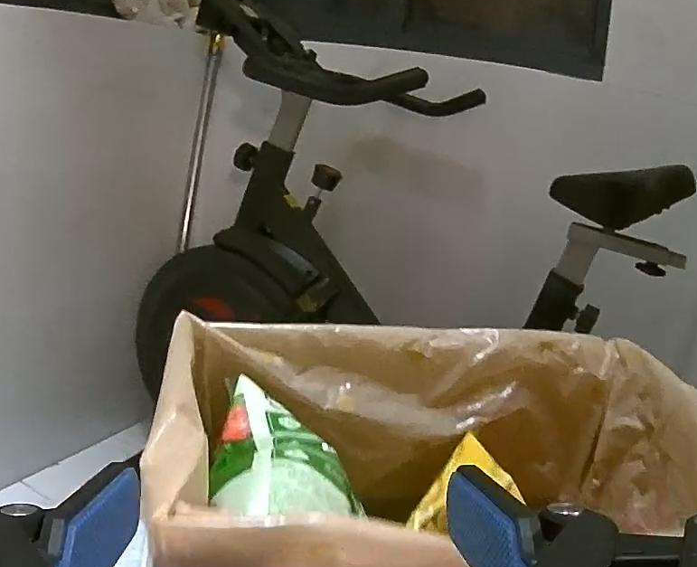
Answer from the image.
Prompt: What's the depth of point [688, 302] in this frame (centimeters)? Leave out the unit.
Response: 132.6

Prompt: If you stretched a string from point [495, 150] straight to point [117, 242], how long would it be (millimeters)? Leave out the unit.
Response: 871

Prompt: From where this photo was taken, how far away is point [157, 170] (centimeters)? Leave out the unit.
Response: 153.7

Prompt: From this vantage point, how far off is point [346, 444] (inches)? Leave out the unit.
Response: 15.6

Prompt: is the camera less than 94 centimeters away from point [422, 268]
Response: nope

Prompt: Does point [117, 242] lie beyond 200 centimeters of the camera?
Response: nope

